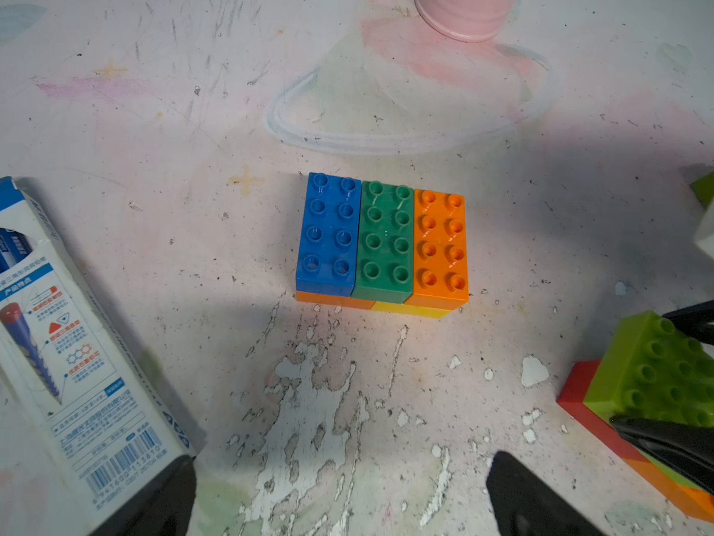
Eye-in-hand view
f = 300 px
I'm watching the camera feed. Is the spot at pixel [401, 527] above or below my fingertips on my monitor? The spot at pixel [401, 527] appears below the fingertips in the photo.
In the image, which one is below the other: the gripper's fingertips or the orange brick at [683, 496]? The orange brick at [683, 496] appears below the gripper's fingertips in the image.
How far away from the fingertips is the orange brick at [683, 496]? About 22.5 cm straight-line.
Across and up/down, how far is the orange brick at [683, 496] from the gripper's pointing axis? Move the gripper 20.1 cm to the right and 9.4 cm down.
